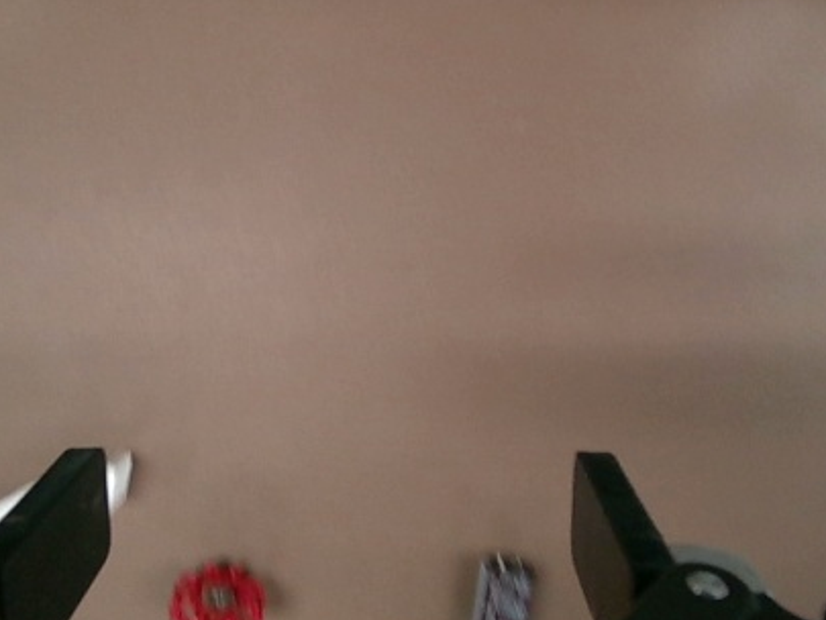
Question: Check the distance from my fingertips to the red valve at pixel <217, 604>.
[1] 31.2 centimeters
[2] 64.1 centimeters
[3] 44.8 centimeters
Answer: [1] 31.2 centimeters

